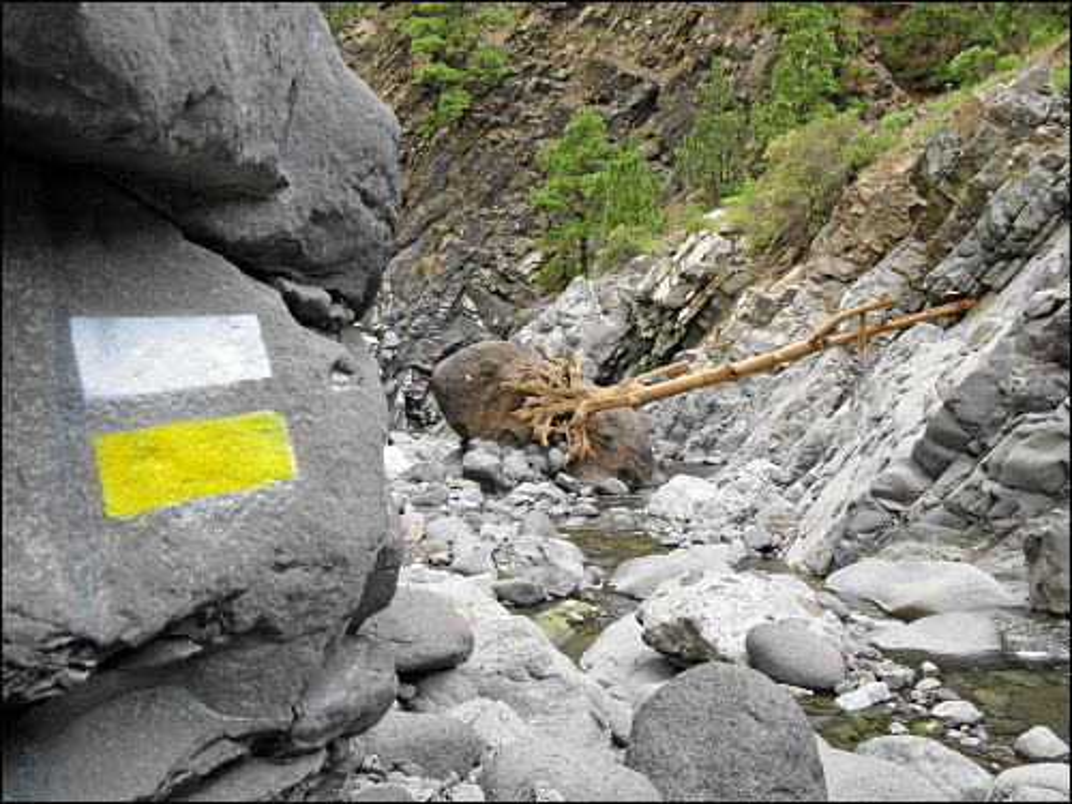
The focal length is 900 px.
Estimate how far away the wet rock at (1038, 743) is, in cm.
386.1
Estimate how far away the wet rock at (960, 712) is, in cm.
455.9
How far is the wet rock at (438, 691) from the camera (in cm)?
459.6
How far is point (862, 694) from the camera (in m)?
5.035
